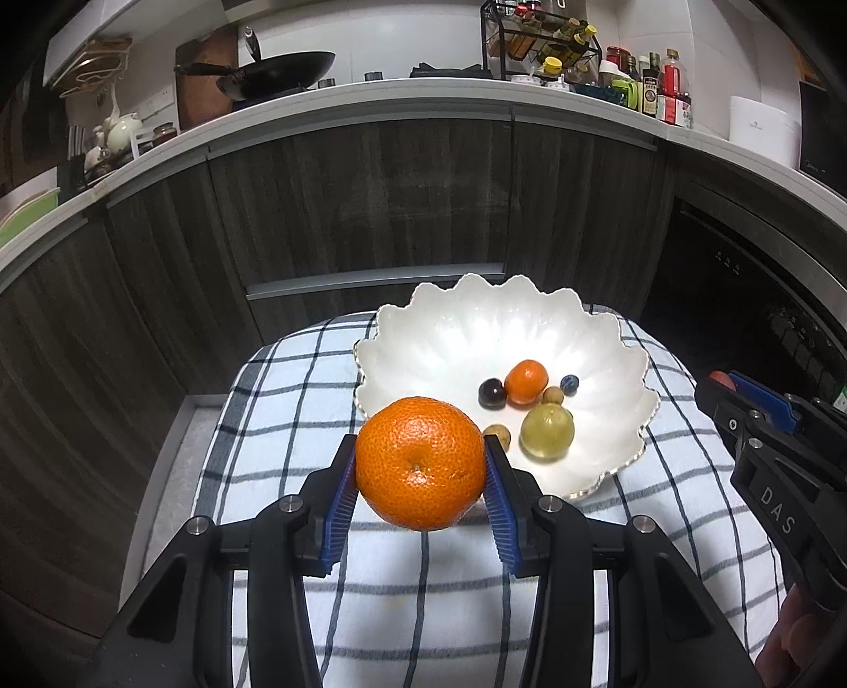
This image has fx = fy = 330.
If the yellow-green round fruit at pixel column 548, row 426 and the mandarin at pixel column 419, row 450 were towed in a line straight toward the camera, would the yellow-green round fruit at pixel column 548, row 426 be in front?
No.

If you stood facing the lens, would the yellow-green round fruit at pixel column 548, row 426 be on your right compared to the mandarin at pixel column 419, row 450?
No.

